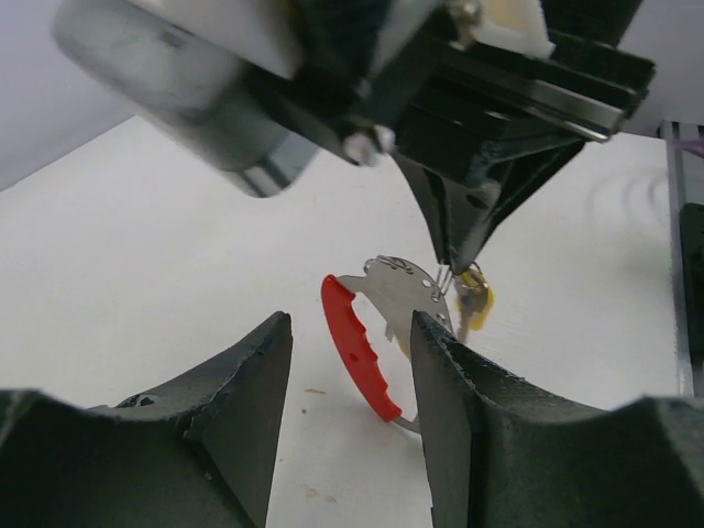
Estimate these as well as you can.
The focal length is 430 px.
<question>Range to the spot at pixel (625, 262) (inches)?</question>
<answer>15.3 inches.</answer>
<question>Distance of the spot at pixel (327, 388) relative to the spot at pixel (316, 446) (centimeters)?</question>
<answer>4.2 centimeters.</answer>
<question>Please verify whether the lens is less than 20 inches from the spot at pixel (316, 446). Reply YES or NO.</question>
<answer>YES.</answer>
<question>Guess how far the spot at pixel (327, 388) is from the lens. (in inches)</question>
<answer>12.3 inches.</answer>
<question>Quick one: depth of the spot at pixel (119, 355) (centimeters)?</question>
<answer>33.8 centimeters.</answer>
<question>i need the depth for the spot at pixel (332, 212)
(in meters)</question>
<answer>0.456 meters.</answer>
